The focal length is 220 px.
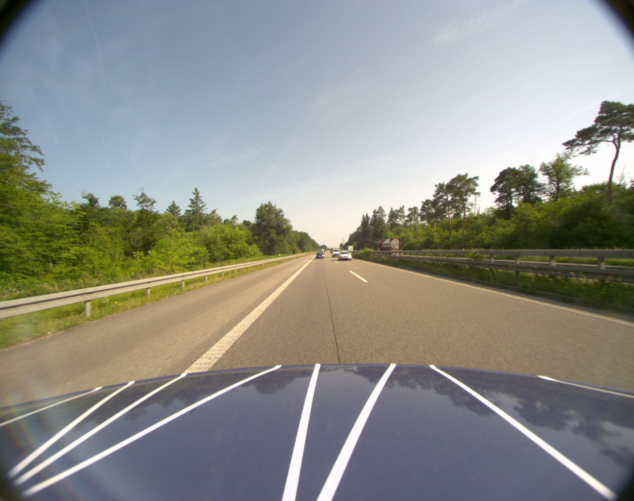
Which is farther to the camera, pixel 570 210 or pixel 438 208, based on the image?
pixel 438 208

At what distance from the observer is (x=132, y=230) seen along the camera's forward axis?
48.6m

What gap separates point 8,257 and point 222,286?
2149 cm

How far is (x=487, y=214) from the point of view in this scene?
66.7 metres

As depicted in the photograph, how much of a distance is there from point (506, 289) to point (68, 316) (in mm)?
13561

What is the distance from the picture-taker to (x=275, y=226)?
7147 centimetres

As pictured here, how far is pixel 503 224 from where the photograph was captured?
45846mm

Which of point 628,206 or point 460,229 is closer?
point 628,206

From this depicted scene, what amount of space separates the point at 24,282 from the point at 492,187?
235 ft

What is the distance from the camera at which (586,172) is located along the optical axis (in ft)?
144

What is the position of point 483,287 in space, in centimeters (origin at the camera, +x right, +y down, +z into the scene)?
(672, 140, 905)

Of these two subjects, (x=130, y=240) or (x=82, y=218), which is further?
(x=130, y=240)

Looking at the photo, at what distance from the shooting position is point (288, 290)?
9791 mm

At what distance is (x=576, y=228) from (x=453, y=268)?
29.0m

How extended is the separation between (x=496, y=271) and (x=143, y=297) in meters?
13.8

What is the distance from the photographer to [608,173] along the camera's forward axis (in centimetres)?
3012

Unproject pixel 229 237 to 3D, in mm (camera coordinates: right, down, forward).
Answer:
(-11347, -2001, 28391)

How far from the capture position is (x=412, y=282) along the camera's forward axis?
35.8ft

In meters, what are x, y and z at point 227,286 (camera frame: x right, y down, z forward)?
(-4.63, 1.71, 11.32)

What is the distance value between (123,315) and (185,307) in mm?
1499

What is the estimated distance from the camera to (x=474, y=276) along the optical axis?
10552 millimetres

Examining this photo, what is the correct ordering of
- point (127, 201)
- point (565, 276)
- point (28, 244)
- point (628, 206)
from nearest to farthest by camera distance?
point (565, 276), point (28, 244), point (628, 206), point (127, 201)

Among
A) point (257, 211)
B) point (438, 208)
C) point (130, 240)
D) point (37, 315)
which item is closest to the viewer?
point (37, 315)
